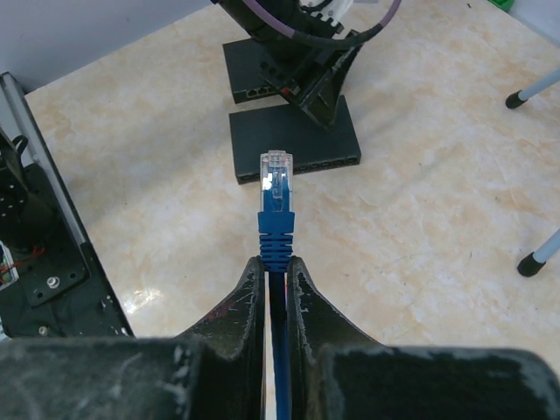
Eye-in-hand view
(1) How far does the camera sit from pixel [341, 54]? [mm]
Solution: 401
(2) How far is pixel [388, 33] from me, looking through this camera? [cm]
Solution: 59.1
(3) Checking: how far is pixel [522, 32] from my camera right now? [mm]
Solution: 568
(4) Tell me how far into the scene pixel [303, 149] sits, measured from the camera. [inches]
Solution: 19.2
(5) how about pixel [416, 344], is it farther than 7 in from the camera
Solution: Yes
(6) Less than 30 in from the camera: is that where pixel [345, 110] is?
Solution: Yes
